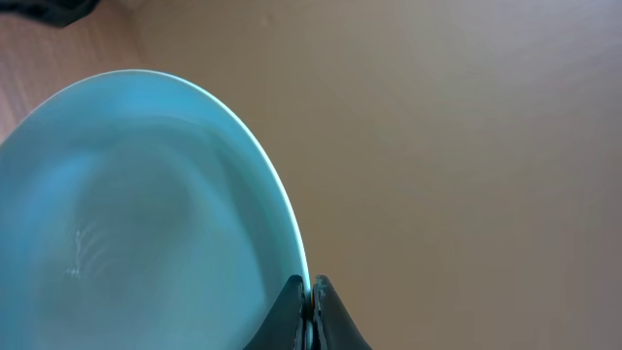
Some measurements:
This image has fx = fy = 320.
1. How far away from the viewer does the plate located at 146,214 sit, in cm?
approximately 13.4 centimeters
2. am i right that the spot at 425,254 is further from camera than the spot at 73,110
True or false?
true
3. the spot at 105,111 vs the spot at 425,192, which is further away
the spot at 425,192
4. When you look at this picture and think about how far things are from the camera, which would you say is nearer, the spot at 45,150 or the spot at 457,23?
the spot at 45,150
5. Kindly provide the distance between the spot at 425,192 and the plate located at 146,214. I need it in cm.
approximately 39.1 centimeters
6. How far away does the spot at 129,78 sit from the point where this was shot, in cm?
approximately 12.7 centimeters
